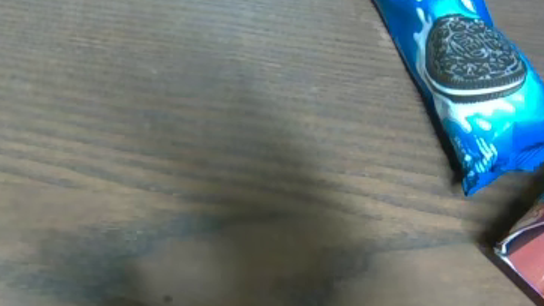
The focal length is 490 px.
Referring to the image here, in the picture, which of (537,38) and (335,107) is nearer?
(335,107)

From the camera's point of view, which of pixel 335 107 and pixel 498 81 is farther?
pixel 335 107

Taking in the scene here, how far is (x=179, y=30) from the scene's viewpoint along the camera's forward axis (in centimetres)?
24.8

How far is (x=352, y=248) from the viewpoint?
8.23 inches

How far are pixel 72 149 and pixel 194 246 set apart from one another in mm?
71

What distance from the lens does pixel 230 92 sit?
9.29 inches

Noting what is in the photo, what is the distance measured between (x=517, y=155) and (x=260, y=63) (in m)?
0.12

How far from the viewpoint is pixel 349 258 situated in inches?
8.13

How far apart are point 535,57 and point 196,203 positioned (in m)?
0.20

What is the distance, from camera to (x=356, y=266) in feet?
0.68

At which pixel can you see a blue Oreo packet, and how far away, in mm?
(447, 41), 221 mm

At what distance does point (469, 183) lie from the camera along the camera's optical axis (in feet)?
0.72

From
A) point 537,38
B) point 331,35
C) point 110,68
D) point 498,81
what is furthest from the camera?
point 537,38

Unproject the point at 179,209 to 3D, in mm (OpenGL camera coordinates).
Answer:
(-40, -24, -205)

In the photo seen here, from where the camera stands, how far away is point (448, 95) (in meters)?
0.22

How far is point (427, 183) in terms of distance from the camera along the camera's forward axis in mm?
228

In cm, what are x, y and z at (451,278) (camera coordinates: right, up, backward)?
(7.5, -5.3, -21.0)
